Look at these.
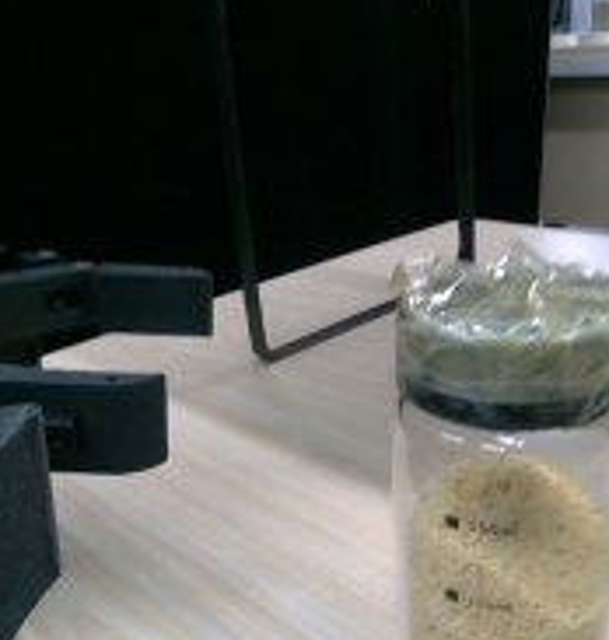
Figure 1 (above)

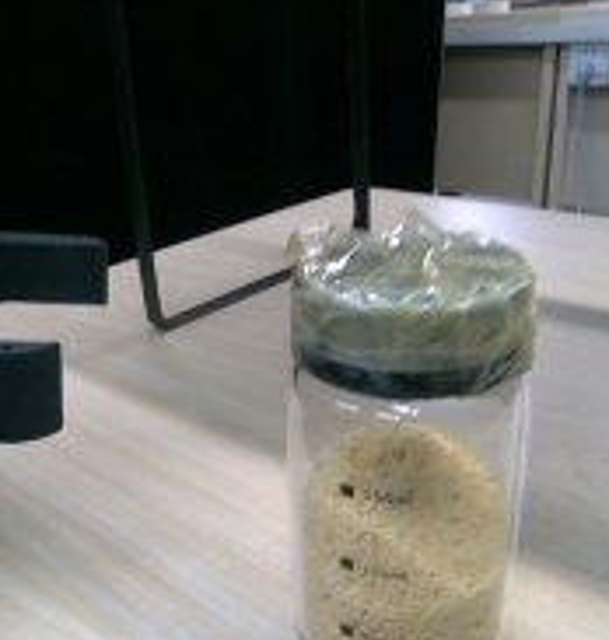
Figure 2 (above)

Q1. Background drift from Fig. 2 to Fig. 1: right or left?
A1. Right

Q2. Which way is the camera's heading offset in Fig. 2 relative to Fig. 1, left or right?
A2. Right

